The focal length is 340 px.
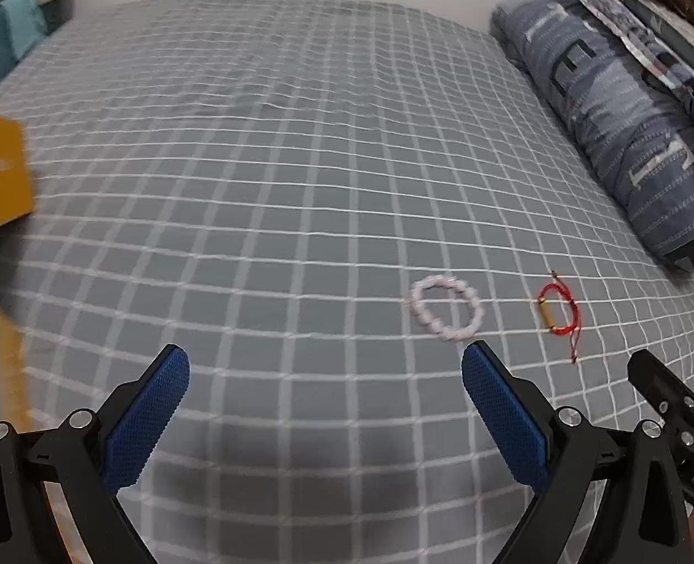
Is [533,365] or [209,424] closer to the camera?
[209,424]

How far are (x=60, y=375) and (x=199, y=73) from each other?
1.870ft

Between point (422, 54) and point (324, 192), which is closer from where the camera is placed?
point (324, 192)

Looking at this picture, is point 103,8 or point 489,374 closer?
point 489,374

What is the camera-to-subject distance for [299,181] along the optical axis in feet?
1.261

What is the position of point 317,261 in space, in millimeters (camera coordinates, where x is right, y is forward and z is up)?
(-28, 322, 20)

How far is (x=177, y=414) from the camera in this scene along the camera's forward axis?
218mm

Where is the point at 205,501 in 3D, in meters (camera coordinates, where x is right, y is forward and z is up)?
(-0.095, 0.189, -0.158)

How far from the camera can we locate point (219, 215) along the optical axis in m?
0.334

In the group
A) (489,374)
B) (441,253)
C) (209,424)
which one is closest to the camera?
(489,374)

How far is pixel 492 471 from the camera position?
234mm

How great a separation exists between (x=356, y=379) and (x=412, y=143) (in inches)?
14.56

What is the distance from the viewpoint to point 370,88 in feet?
1.841

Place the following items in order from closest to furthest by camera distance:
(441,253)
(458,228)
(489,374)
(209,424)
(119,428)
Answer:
(119,428)
(489,374)
(209,424)
(441,253)
(458,228)

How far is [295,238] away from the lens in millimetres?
334

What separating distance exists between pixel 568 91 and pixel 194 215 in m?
0.790

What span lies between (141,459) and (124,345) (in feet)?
0.692

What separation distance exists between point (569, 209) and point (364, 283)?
0.396 m

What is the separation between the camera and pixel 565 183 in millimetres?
510

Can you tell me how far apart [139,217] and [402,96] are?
502 mm

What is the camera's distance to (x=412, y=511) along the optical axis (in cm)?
21.0

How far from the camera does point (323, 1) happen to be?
0.720 m

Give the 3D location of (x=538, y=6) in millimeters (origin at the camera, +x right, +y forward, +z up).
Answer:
(545, 583, 725)
